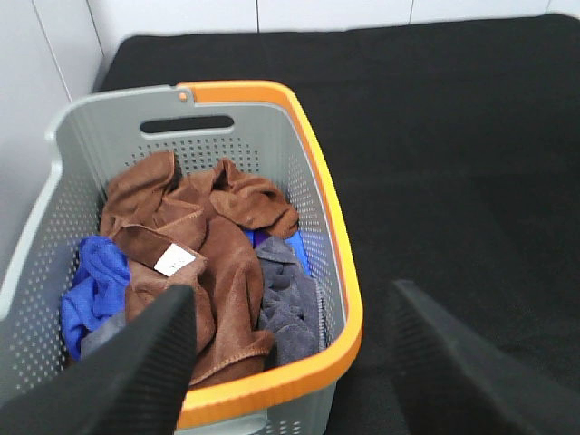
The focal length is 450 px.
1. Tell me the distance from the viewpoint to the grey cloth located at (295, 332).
38.3cm
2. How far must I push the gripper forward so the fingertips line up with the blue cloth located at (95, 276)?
29.6cm
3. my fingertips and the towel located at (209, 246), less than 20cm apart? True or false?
false
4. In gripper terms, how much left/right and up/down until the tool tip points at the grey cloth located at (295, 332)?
1.0cm to the right / 17.1cm down
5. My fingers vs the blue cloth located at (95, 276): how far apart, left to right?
19.0cm to the left
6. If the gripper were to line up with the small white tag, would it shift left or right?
left
